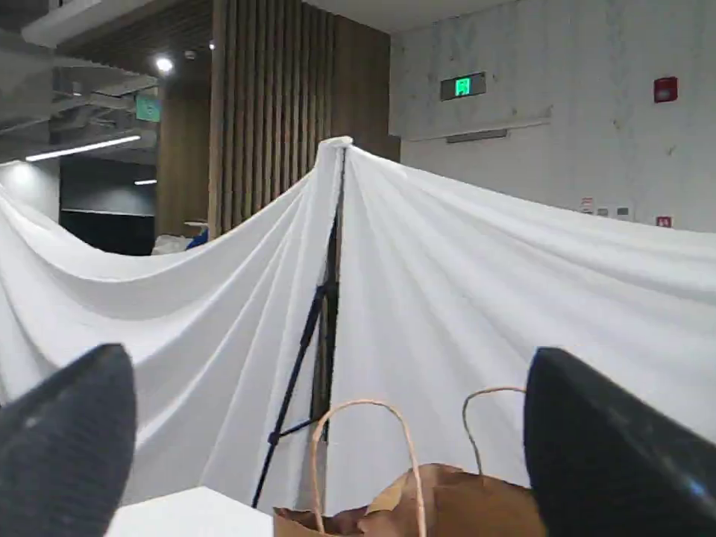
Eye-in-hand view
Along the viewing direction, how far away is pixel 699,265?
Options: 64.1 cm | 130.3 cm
130.3 cm
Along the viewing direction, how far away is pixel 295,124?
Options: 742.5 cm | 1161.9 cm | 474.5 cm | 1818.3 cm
474.5 cm
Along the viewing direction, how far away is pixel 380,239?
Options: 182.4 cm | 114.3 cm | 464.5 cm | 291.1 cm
182.4 cm
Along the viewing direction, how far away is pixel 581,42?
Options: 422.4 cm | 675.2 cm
422.4 cm
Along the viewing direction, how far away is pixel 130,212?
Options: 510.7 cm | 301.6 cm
510.7 cm
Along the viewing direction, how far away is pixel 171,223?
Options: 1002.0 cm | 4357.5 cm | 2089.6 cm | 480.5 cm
480.5 cm
